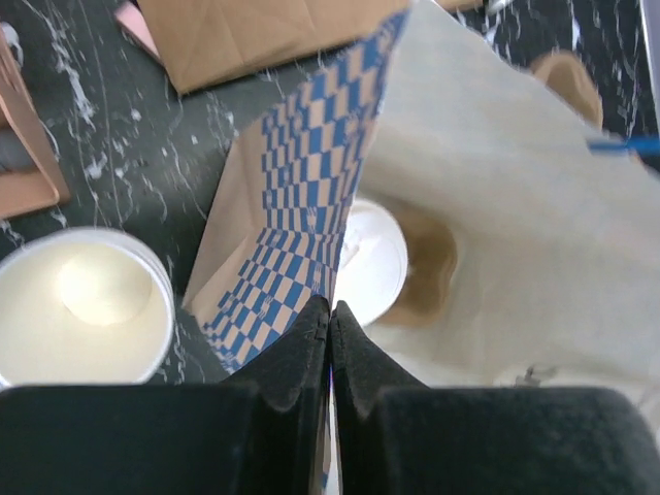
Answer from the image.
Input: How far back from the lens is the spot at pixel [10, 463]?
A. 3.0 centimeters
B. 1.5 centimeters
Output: A
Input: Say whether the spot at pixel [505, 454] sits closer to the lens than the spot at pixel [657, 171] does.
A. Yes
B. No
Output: A
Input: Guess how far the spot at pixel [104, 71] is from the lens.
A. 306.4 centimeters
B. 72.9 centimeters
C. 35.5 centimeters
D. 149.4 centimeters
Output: C
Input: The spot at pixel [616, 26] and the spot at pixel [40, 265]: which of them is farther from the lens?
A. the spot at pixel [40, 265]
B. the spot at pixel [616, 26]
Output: B
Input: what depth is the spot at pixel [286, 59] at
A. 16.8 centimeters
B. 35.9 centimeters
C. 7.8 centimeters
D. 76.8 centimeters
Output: B
